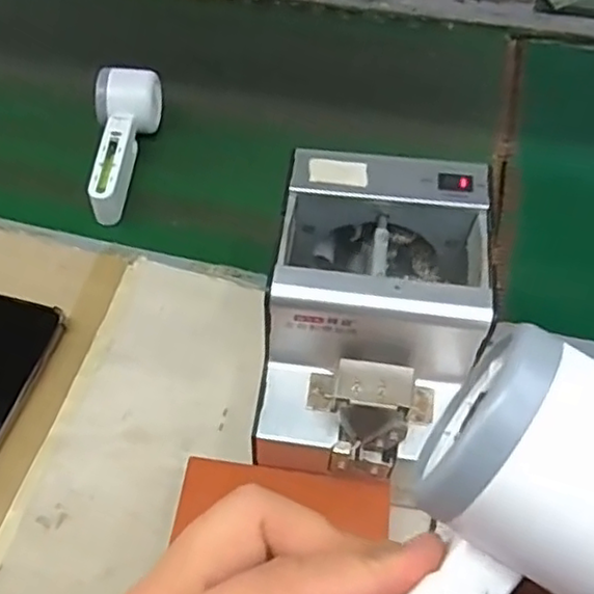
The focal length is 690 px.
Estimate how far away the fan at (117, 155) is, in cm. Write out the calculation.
Edges: (124, 67), (111, 226)
True size ≈ 14.7 cm
Size in pixels = √((124 − 111)² + (226 − 67)²) = 160 px
Distance = focal length × true size / size in pixels = 690 × 14.7 / 160 = 63.4 cm
